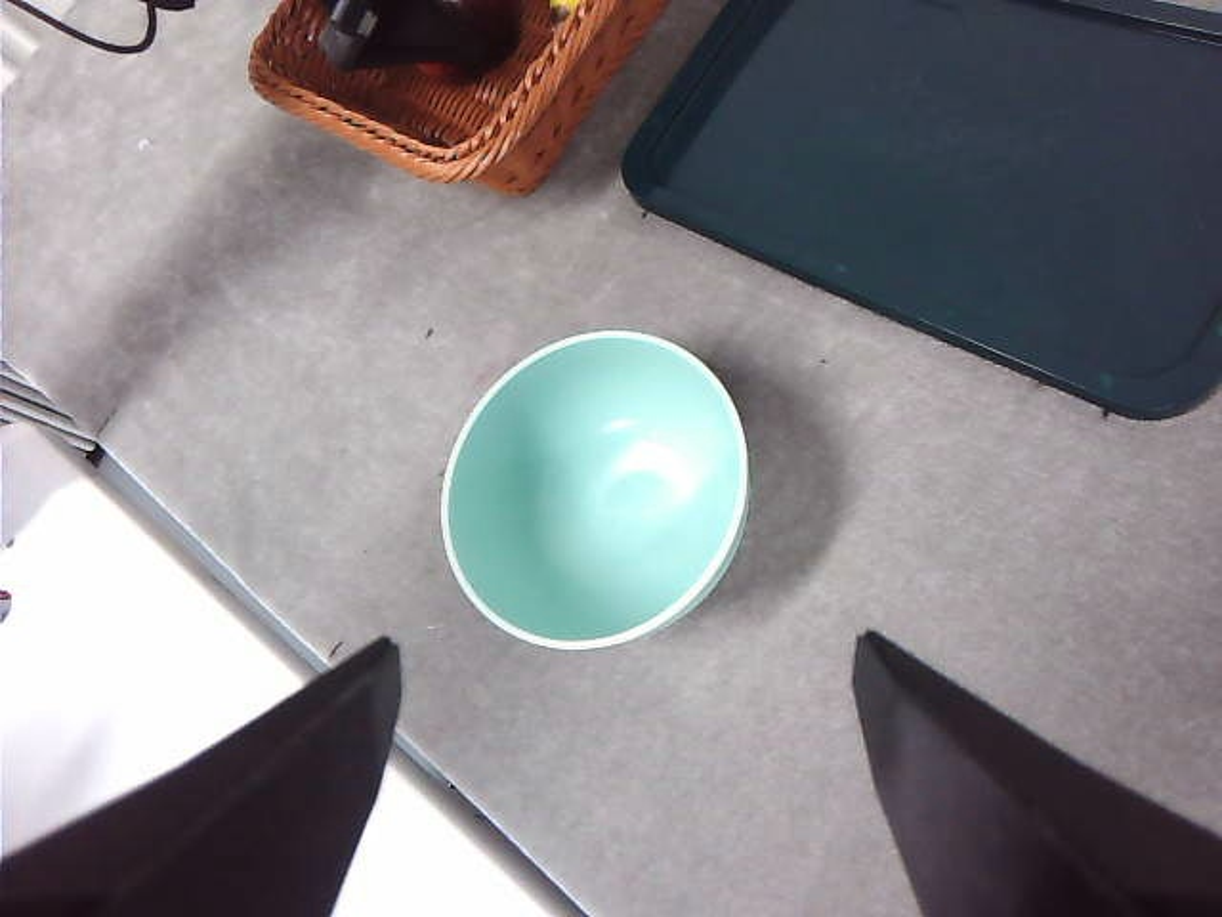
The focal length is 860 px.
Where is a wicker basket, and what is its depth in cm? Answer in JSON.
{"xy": [499, 132], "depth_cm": 37.4}
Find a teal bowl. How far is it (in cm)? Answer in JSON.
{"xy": [596, 486], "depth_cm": 36.9}
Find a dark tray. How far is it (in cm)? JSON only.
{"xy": [990, 170], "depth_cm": 35.1}
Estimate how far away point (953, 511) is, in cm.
31.6
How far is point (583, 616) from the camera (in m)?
0.337
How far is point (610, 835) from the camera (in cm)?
32.1
